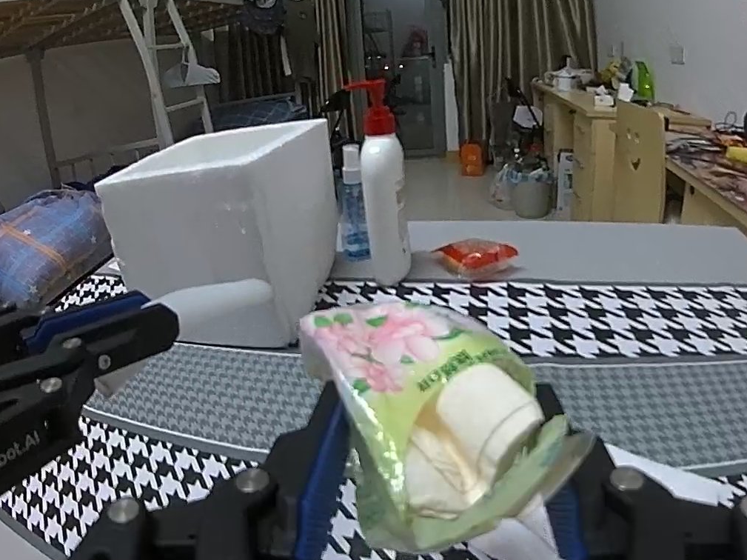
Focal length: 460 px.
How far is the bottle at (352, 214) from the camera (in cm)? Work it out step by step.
True size ≈ 13.1 cm
Opposite edges: (345, 145), (357, 260)
Apparent size = √((357 - 345)² + (260 - 145)²) = 116 px
Depth = focal length × true size / apparent size = 460 × 13.1 / 116 = 51.9 cm
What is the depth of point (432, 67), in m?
3.728
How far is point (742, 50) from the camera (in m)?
1.277
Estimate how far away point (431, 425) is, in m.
0.102
